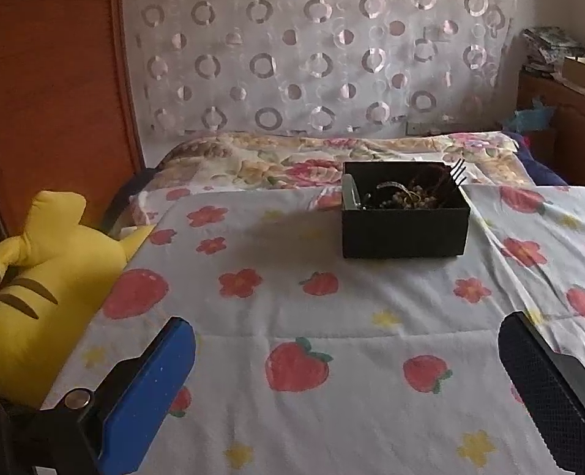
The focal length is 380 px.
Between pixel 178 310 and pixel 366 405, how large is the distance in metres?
0.19

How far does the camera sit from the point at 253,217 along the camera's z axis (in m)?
0.47

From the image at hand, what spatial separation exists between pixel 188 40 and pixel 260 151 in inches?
41.87

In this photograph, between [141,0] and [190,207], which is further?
[141,0]

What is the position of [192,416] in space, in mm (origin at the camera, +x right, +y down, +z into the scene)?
(-74, 126, 240)

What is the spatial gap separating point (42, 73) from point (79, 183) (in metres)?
0.33

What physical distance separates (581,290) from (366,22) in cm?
197.8

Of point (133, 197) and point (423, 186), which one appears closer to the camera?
point (423, 186)

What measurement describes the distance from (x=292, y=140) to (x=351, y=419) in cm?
135.0

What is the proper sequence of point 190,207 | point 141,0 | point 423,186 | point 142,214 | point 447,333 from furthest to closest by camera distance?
point 141,0, point 142,214, point 190,207, point 423,186, point 447,333

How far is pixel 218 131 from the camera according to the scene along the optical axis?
2.20 meters

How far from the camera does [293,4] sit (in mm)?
1783

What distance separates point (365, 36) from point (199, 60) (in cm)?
96.4

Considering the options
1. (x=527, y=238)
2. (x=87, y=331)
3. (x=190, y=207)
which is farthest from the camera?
(x=190, y=207)

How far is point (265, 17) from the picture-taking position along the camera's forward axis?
1825mm

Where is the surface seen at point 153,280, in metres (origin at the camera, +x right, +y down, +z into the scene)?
(-0.147, 0.046, 0.377)

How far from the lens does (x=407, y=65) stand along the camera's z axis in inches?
76.11

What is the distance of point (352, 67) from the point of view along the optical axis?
6.448ft

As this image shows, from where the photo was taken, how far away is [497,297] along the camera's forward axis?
30.4 cm

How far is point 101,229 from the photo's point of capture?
3.279ft

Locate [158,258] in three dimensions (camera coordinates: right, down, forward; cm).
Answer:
(-15.3, 2.5, 41.2)

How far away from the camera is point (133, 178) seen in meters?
1.27

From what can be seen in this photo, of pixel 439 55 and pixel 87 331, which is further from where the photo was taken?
pixel 439 55
